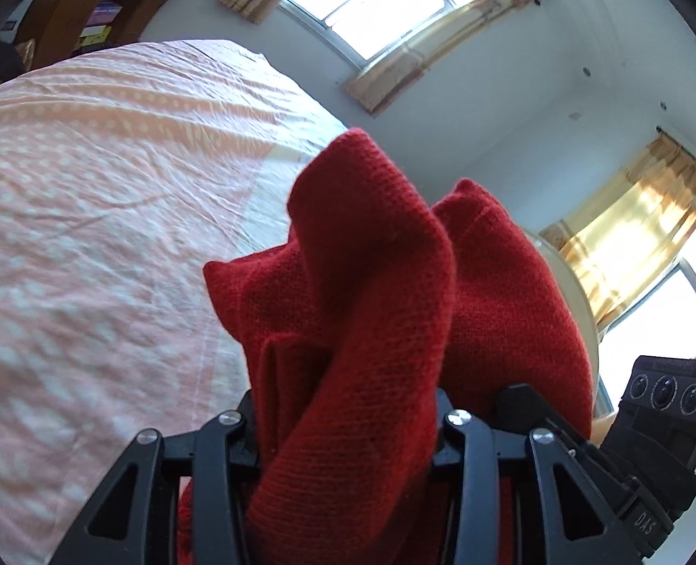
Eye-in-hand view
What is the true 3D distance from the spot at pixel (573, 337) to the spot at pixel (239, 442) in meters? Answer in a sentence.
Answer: The spot at pixel (239, 442) lies at a distance from the spot at pixel (573, 337) of about 0.135 m.
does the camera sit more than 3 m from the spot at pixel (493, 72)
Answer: No.
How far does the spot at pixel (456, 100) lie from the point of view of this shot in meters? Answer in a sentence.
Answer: The spot at pixel (456, 100) lies at roughly 1.847 m from the camera.
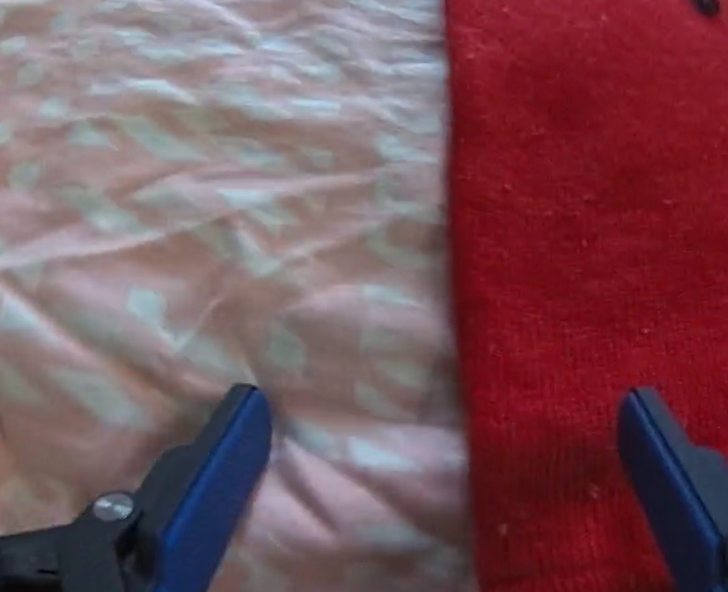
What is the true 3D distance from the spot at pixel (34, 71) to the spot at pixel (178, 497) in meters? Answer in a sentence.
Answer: The spot at pixel (178, 497) lies at a distance from the spot at pixel (34, 71) of about 0.143 m.
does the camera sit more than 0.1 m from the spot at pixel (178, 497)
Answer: No.
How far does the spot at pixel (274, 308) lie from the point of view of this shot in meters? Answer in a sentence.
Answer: The spot at pixel (274, 308) lies at roughly 0.126 m from the camera.
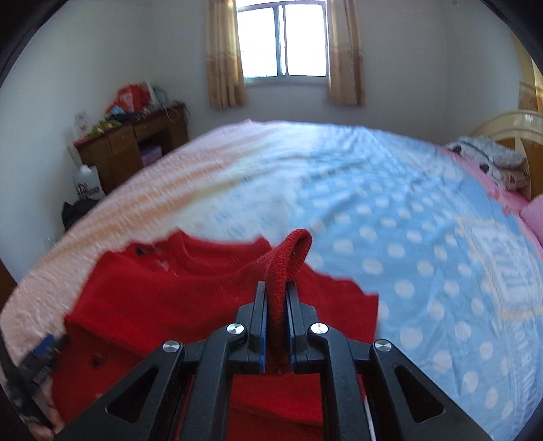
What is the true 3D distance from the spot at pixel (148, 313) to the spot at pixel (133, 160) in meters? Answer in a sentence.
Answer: The spot at pixel (133, 160) lies at a distance from the spot at pixel (148, 313) of about 1.747 m.
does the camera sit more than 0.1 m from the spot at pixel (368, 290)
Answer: Yes.
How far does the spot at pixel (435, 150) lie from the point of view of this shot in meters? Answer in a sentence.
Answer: The spot at pixel (435, 150) lies at roughly 0.807 m from the camera.
